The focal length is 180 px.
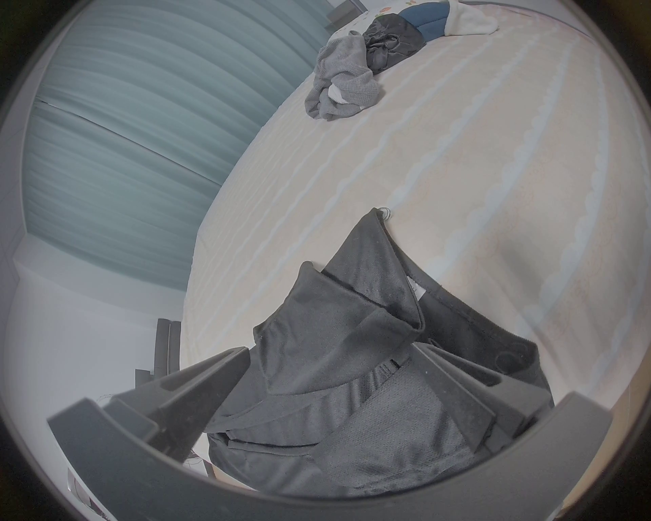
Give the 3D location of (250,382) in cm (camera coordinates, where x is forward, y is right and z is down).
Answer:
(22.4, -11.5, 18.7)

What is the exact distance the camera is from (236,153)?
1.189 metres

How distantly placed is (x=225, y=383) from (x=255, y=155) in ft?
2.825

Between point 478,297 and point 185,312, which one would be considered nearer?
point 478,297

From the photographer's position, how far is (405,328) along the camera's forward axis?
0.365 feet

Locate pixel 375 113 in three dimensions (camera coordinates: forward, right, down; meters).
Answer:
(0.227, 0.081, -0.238)

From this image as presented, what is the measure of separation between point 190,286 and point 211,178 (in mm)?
976

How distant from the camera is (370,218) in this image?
167mm

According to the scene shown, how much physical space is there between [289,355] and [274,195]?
31.2cm

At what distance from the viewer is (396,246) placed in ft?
0.494

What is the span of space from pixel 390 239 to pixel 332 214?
91 mm

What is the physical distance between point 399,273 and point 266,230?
0.266 metres

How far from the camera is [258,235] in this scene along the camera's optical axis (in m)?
0.347

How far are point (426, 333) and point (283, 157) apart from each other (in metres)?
0.470

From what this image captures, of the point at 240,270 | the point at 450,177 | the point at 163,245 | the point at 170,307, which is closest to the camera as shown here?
the point at 450,177

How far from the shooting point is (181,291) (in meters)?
2.138

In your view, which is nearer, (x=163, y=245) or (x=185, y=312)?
(x=185, y=312)

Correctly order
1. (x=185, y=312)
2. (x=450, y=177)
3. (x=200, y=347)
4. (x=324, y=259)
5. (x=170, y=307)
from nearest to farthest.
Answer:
1. (x=450, y=177)
2. (x=324, y=259)
3. (x=200, y=347)
4. (x=185, y=312)
5. (x=170, y=307)

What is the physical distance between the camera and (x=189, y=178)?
1.182 meters

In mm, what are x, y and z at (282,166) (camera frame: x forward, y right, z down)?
(386, -101, -226)

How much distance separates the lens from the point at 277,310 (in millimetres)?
224

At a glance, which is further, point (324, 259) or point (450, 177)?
point (324, 259)

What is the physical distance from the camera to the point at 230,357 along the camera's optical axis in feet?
0.235
